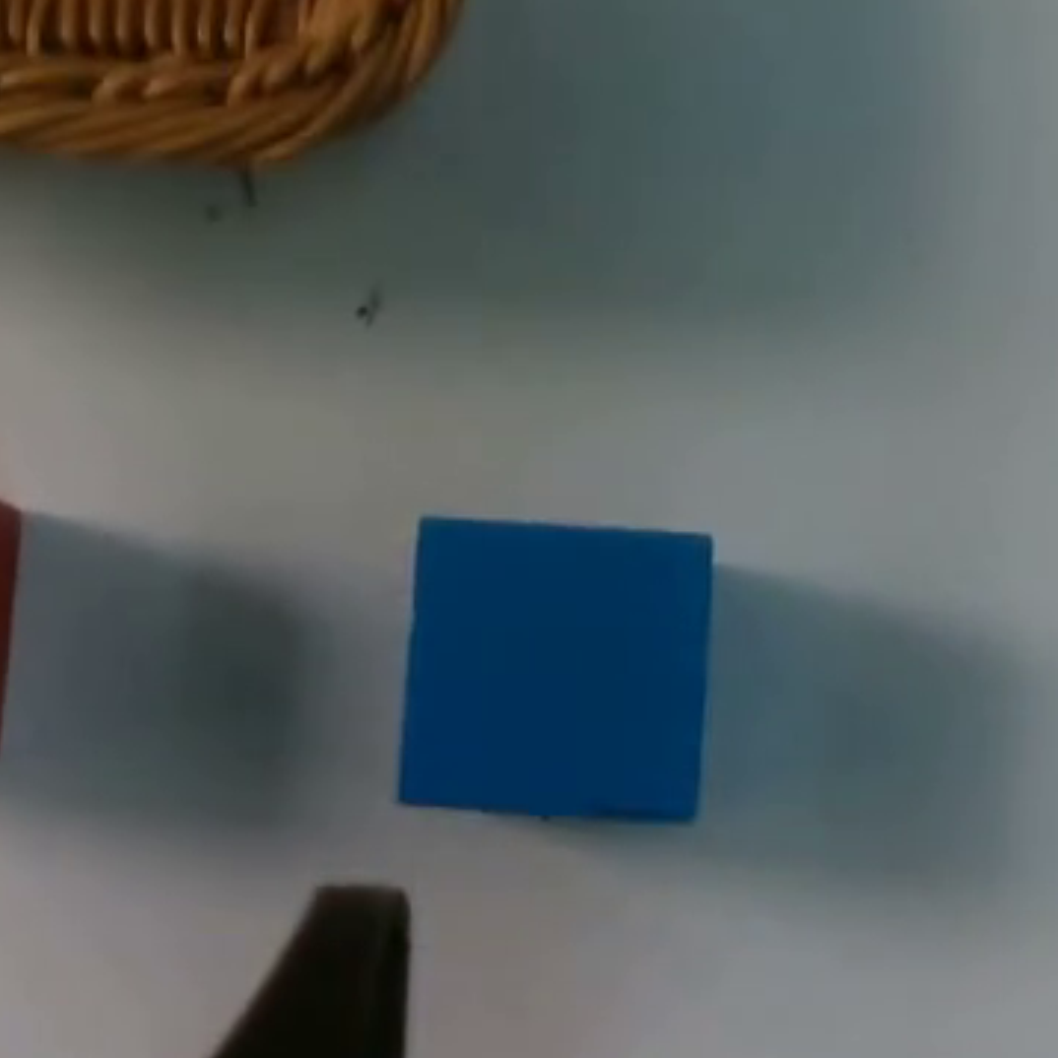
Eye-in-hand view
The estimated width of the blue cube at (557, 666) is 50mm.
